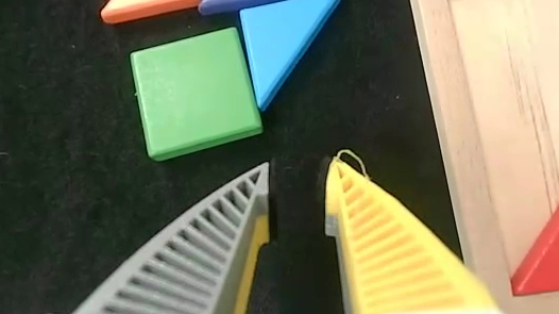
> Starting from the middle of the photo, should the arm slide right or left to avoid the wooden tray located at column 429, row 68?
left
> If the photo is rotated 90 degrees clockwise, which ends up farther left: the green square or the light blue triangle?
the green square
